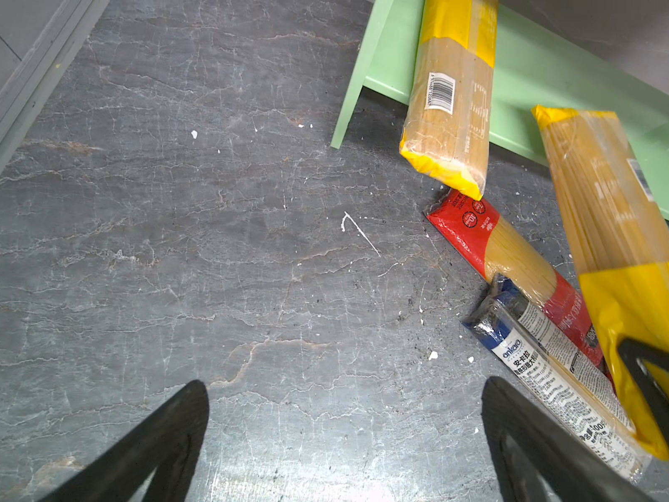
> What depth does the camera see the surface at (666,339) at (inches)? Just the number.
7.5
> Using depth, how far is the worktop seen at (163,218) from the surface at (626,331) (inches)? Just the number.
17.2
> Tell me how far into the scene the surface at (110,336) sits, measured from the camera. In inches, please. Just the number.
10.9
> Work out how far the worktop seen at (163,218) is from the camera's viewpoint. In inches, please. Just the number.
12.2
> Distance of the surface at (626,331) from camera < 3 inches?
no
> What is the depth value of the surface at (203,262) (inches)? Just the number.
12.1
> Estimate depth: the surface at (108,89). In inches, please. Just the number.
13.0
